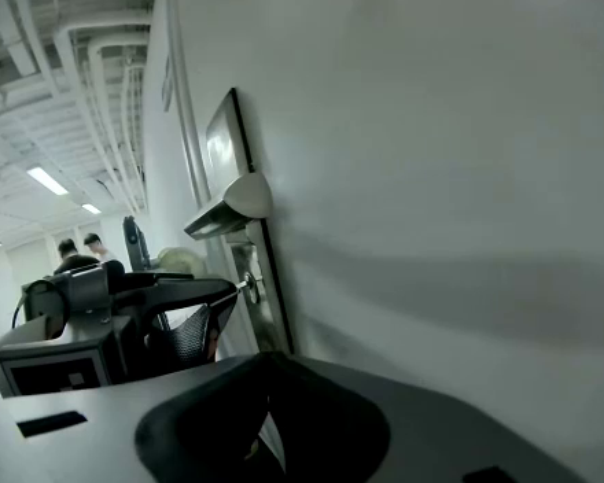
In the real scene, the spot at 121,129 and the key seen at 247,284 are separated by 2344 millimetres, point to point.
For the spot at 334,349 versus the key seen at 247,284, closer to the camera is the spot at 334,349.
The distance from the camera to the spot at 409,81 comes out to 73 millimetres.
Looking at the spot at 120,158 and the spot at 354,125, the camera sits closer to the spot at 354,125.
Judging by eye, the spot at 121,129 is 1416 millimetres from the camera.
The estimated depth of the spot at 312,260 from the camera is 152 millimetres.
The spot at 304,328 lies at roughly 182 millimetres from the camera.
A straight line from the spot at 334,349 to the spot at 304,328 would be 36 millimetres long.
